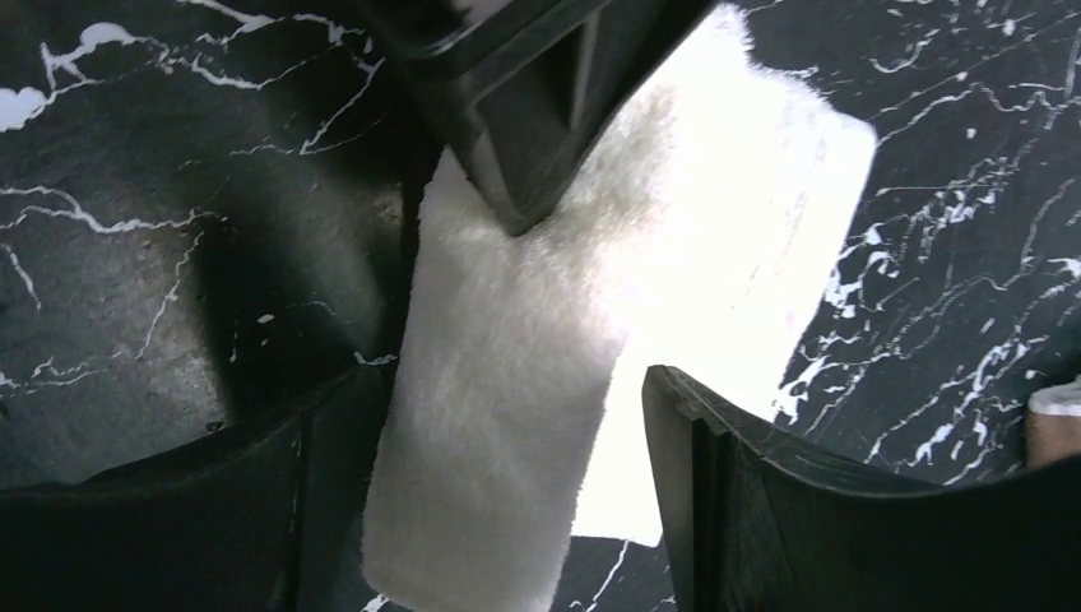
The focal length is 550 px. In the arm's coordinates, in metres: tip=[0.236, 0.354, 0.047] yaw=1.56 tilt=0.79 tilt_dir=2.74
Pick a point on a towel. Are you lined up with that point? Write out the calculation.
Towel: at (696, 226)
Spot straight below the gripper: (510, 375)
Error right in the image ≈ 0.064 m
Error up in the image ≈ 0.041 m
Image right, in the arm's axes = (cos(yaw), sin(yaw)) = (cos(1.56), sin(1.56)) = (0.011, 1.000)
Image up, in the arm's axes = (-sin(yaw), cos(yaw)) = (-1.000, 0.011)
Move = error right * image right + error up * image up = 0.064 * (0.011, 1.000) + 0.041 * (-1.000, 0.011) = (-0.040, 0.064) m
Goal = tip + move = (0.236, 0.354) + (-0.040, 0.064) = (0.196, 0.418) m
Distance to move = sqrt((-0.040)^2 + 0.064^2) = 0.075 m
Lined up (within 0.02 m)? 0.075 >= 0.02, so no
